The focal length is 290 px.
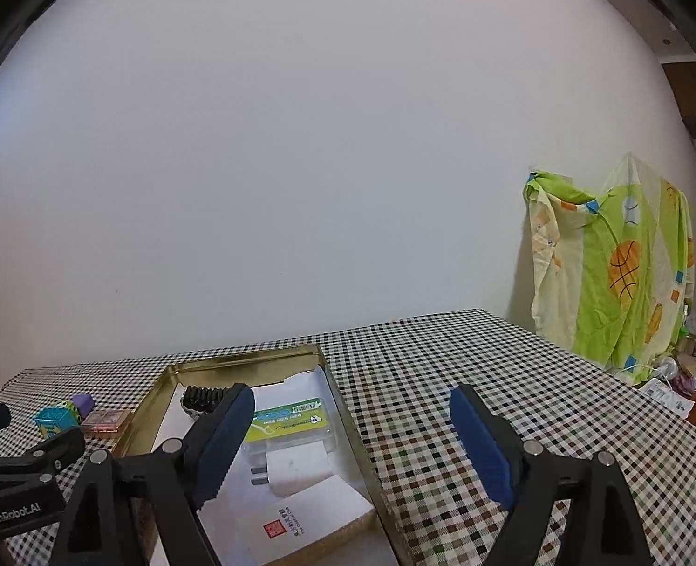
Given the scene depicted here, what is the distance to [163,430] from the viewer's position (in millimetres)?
215

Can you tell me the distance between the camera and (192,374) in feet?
1.008

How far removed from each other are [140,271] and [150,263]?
0.026 m

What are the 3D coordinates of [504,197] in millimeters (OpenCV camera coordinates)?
(309, -175, 501)

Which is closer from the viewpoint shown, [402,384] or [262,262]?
[402,384]

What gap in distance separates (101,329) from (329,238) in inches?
19.42

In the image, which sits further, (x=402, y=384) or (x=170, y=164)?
(x=170, y=164)

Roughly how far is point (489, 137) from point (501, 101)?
4.12 inches

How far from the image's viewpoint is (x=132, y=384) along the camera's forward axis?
1.114 ft

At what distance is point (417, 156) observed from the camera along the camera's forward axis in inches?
17.91

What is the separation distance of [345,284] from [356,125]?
0.269 meters

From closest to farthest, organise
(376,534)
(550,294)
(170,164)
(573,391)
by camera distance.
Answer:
(376,534) → (573,391) → (170,164) → (550,294)

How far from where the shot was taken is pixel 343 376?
34.7cm

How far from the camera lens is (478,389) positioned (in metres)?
0.285

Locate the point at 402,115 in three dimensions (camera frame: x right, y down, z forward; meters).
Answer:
(0.092, -0.288, 0.433)

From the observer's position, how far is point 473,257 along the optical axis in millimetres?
516

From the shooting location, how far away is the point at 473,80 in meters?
0.431

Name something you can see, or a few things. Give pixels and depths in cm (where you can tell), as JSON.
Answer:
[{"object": "gold tin tray", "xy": [348, 431], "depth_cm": 19.3}, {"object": "green patterned sheet", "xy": [613, 276]}, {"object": "white plug adapter", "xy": [296, 468], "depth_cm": 16.5}, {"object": "black brush", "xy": [203, 398], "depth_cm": 22.8}, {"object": "green-labelled clear box", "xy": [292, 424]}, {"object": "pink tin", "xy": [105, 419]}]
